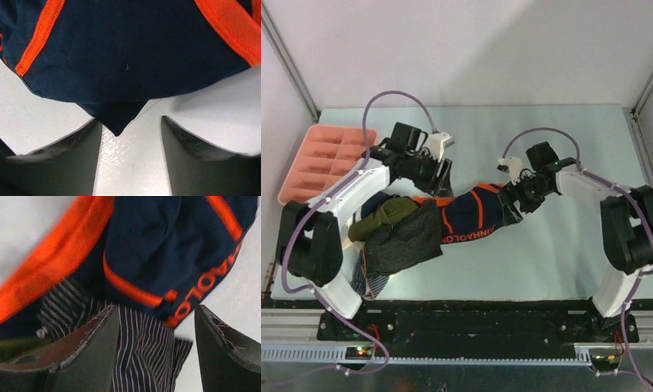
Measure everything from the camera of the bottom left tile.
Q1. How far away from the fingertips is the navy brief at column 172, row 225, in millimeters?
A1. Something like 92 millimeters.

